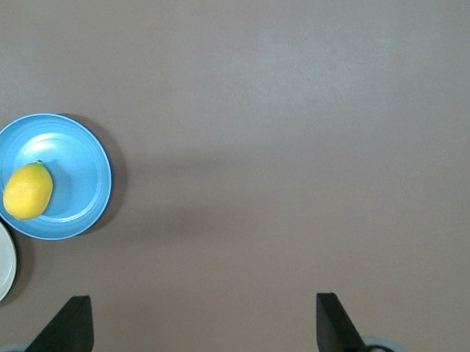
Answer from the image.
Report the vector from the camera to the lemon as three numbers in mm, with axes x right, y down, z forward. (-288, 43, 538)
